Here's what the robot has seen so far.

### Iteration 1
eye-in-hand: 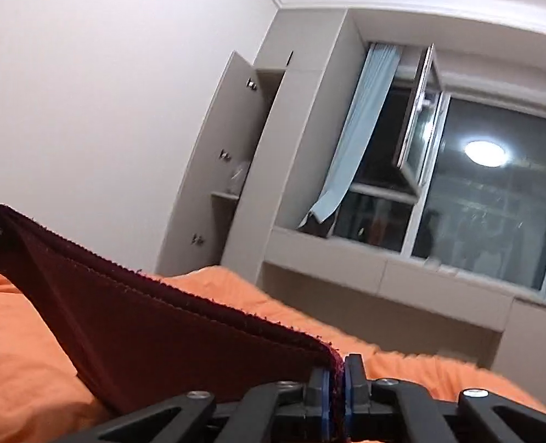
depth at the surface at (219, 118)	8.5 ft
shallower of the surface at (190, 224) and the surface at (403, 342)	The surface at (403, 342)

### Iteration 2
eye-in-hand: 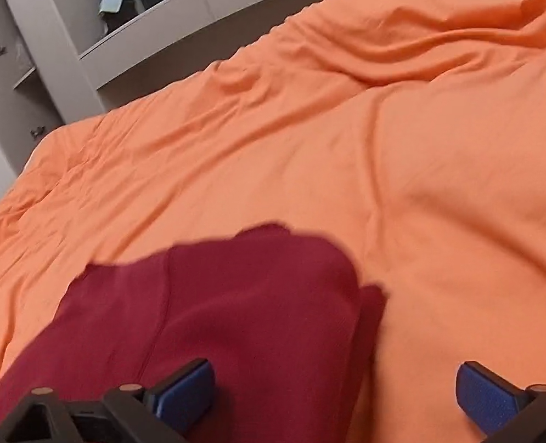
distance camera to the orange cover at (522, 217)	0.7 ft
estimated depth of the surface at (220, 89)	2.7 ft
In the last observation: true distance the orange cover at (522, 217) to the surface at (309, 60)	1.9 ft
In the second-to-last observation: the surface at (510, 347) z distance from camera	5.4 ft
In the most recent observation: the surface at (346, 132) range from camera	1.4 ft
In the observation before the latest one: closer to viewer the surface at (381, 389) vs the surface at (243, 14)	The surface at (381, 389)
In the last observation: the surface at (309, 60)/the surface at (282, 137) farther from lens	The surface at (309, 60)
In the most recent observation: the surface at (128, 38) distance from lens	5.5 ft
